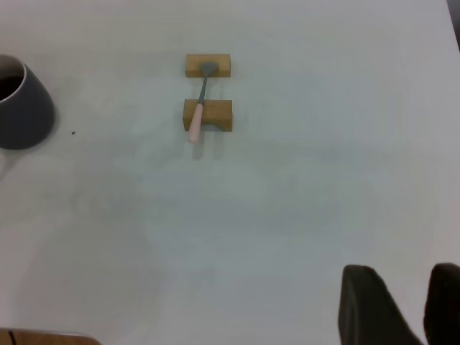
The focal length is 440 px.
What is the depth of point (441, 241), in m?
0.49
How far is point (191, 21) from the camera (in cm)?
65.5
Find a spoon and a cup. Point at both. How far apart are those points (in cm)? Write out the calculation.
Spoon: pixel (200, 108), depth ≈ 54.2 cm
Cup: pixel (21, 108), depth ≈ 49.6 cm
Difference across the image ≈ 19.7 cm
Depth difference = 54.2 − 49.6 = 4.6 cm
Straight-line distance = √(difference across the image² + depth difference²) = √(19.7² + 4.6²) = 20.2 cm
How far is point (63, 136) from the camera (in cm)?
55.5
